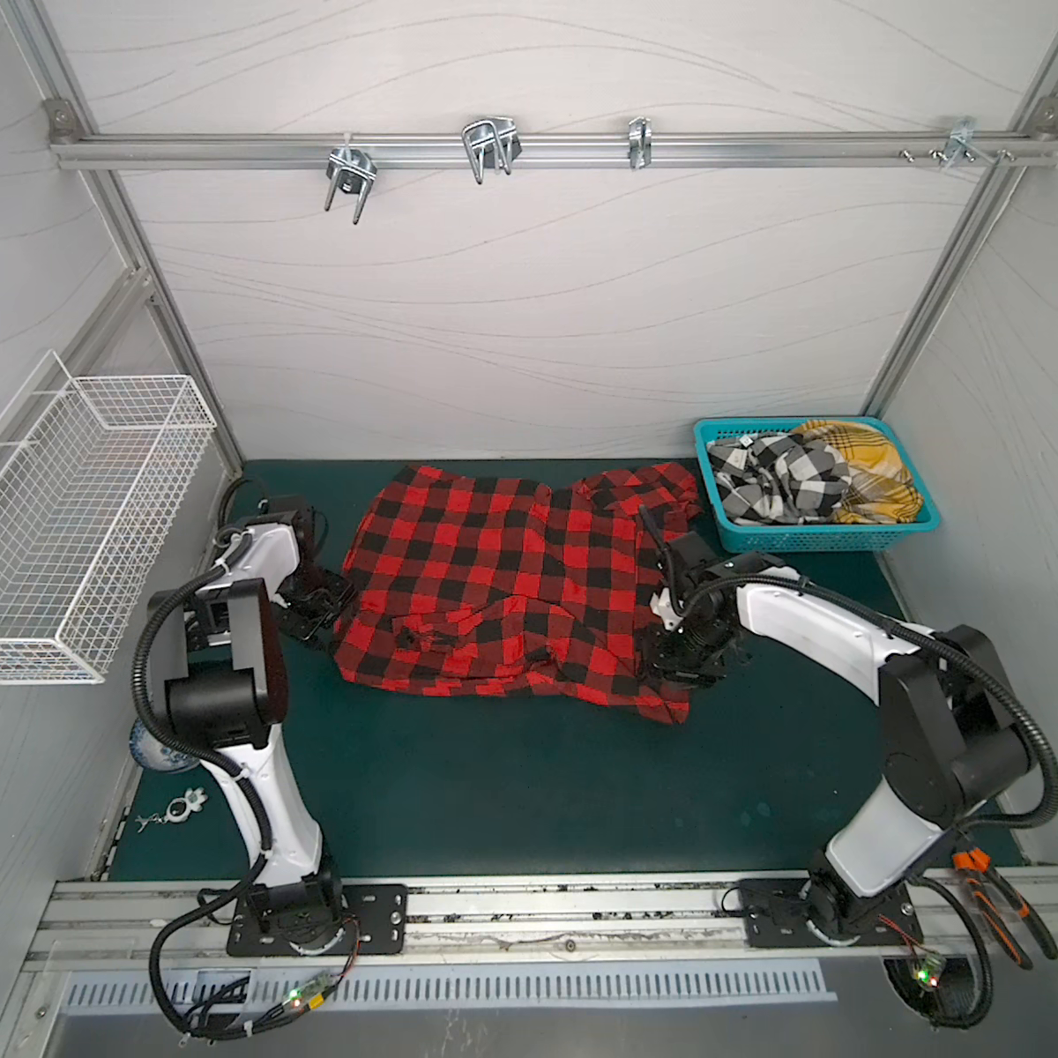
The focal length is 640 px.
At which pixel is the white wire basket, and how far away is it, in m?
(35, 555), 0.701 m
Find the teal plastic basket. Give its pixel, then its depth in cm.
(750, 537), 105.6 cm
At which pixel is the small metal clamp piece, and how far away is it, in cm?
(178, 810), 81.8 cm
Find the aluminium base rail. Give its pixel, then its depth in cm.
(86, 925), 76.0 cm
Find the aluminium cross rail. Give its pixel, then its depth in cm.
(64, 149), 78.7 cm
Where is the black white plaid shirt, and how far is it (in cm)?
(760, 478), 112.6 cm
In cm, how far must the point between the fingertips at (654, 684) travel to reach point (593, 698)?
9.3
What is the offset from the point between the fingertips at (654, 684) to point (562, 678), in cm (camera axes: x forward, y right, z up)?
2.4, -12.6, 0.3
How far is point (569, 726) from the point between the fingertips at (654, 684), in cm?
13.5
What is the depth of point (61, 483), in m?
0.75
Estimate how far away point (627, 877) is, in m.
0.79
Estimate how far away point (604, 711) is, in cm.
91.5
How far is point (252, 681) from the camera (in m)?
0.53
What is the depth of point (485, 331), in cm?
107.4
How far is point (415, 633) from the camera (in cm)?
96.6
